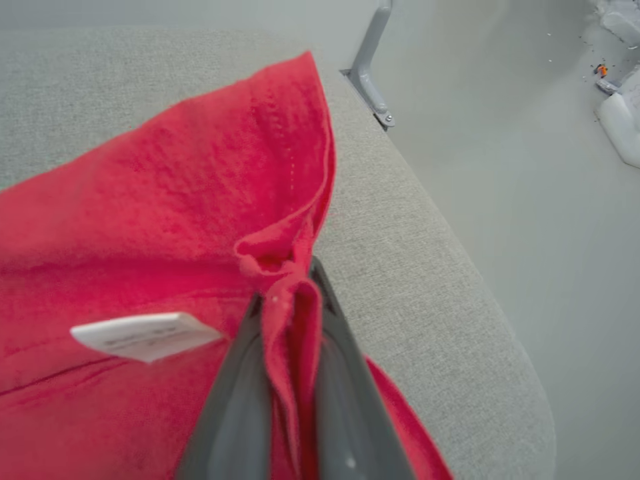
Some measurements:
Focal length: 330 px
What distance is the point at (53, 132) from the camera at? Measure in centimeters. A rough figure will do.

19 cm

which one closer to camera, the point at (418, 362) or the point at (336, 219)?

the point at (418, 362)

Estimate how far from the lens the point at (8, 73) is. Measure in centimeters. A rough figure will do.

20 cm

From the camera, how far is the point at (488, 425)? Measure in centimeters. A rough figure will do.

20 cm

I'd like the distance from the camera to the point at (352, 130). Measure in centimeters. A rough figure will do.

29 cm

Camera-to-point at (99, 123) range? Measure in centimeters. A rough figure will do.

20 cm

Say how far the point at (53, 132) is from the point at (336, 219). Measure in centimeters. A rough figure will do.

19 cm

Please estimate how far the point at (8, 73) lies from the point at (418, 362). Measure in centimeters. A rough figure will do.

34 cm

